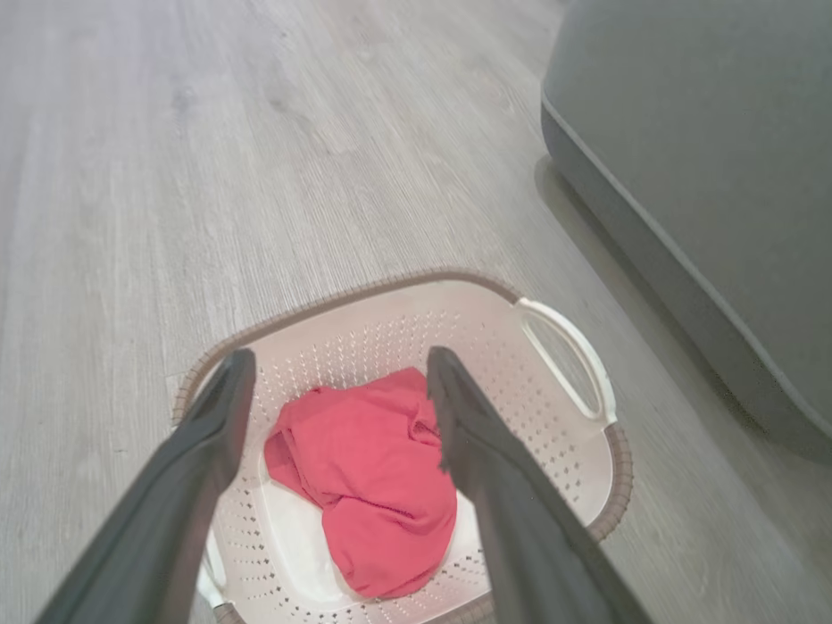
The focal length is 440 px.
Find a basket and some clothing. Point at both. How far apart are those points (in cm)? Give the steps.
Basket: at (361, 336), depth ≈ 39.9 cm
Clothing: at (353, 440), depth ≈ 38.8 cm
Offset across the image ≈ 9.2 cm
Depth offset = 39.9 − 38.8 = 1.1 cm
Distance = √(offset across the image² + depth offset²) = √(9.2² + 1.1²) = 9.3 cm
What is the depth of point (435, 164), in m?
0.68
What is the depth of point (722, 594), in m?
0.37
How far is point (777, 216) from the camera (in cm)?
32.5
